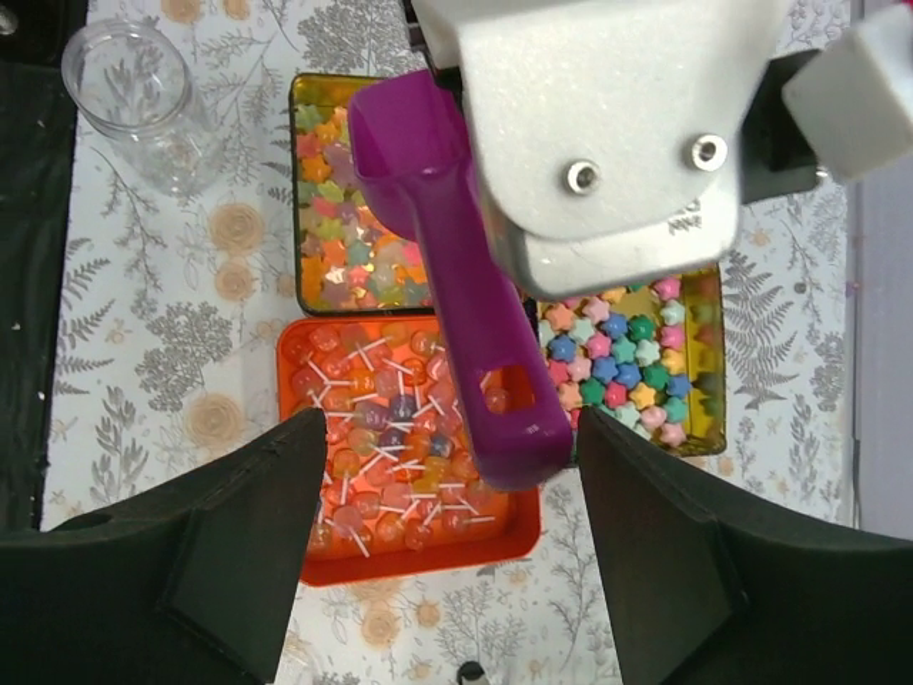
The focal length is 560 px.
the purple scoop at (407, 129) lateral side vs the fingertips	left
